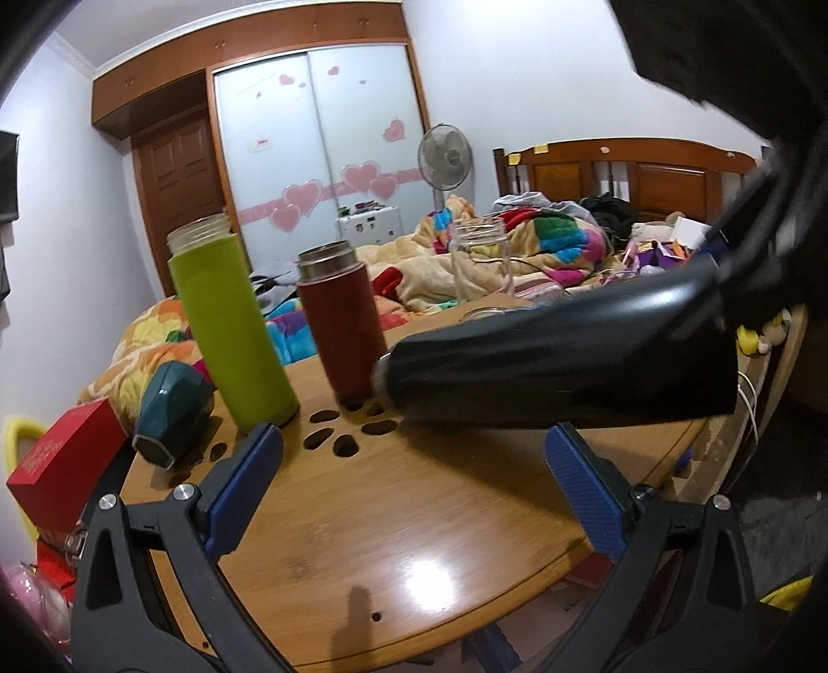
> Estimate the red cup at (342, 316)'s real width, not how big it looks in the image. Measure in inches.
2.2
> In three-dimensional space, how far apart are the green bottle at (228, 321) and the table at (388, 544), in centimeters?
18.6
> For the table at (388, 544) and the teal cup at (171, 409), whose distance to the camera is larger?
teal cup
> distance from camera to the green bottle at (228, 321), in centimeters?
20.9
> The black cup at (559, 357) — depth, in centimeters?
12.5
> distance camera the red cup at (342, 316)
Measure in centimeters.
23.9
